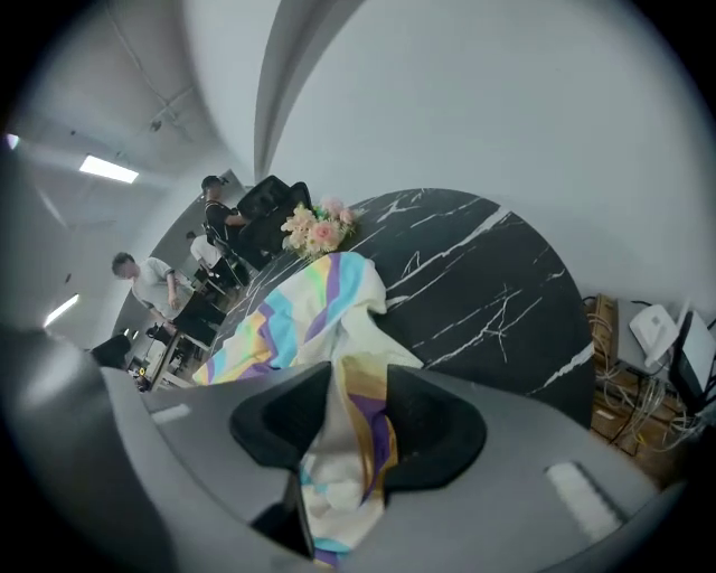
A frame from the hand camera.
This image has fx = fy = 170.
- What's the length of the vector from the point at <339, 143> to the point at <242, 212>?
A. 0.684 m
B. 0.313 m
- A
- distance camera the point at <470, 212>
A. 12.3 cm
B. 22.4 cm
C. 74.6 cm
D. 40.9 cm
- B
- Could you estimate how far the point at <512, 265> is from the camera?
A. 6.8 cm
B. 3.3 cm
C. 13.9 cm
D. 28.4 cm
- C
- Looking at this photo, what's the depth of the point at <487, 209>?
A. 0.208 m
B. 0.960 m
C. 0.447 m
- A
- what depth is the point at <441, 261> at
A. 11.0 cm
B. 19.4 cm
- B
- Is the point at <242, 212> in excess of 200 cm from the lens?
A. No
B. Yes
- A
